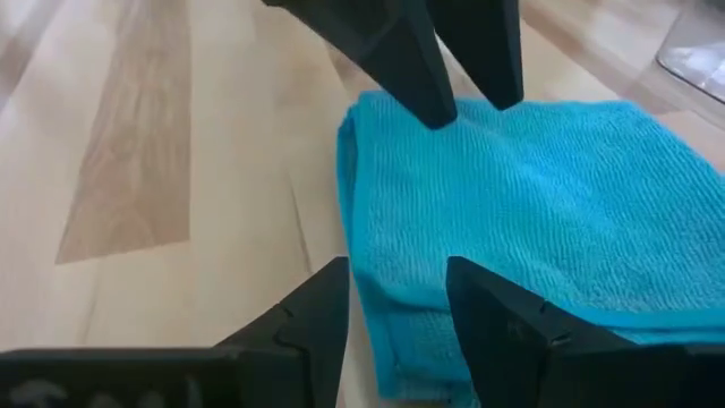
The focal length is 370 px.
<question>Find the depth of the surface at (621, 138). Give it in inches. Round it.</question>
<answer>approx. 7in</answer>
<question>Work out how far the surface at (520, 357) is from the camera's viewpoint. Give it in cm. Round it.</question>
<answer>approx. 7cm</answer>
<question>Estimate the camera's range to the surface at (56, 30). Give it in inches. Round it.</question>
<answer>approx. 10in</answer>
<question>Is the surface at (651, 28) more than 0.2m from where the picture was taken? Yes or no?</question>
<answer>yes</answer>
